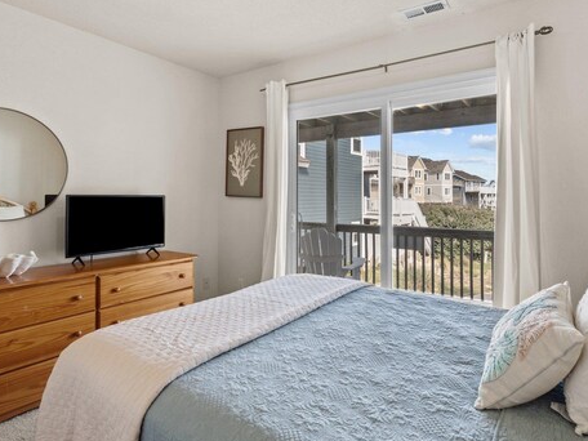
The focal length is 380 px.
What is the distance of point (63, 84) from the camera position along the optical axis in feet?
9.73

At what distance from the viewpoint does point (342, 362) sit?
1.30m

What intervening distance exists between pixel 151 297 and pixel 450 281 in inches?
101

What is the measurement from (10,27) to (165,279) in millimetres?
2080

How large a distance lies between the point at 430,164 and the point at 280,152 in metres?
1.36

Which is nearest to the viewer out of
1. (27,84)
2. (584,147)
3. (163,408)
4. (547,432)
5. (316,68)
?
(547,432)

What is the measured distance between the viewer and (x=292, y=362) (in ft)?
4.24

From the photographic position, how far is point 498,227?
2.48 m

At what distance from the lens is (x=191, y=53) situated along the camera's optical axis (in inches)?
137

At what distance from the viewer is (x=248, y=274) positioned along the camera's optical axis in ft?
13.0

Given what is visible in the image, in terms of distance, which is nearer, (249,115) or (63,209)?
(63,209)

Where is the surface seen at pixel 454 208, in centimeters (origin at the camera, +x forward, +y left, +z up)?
(298, -129, 10)

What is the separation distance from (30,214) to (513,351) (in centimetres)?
310

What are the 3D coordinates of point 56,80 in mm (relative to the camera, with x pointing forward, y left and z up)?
(2920, 1793, 1062)

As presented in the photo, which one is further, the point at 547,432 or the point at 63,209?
the point at 63,209

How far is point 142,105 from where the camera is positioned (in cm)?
349

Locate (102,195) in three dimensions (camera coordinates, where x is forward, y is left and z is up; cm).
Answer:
(299, 147, 20)

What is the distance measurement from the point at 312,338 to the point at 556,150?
6.75 feet

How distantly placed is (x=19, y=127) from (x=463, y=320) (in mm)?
3110

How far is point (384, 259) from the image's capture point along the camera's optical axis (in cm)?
316

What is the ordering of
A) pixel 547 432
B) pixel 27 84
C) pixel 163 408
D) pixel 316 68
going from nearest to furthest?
1. pixel 547 432
2. pixel 163 408
3. pixel 27 84
4. pixel 316 68

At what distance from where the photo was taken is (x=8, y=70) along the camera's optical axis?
2682 mm

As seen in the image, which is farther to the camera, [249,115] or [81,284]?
[249,115]
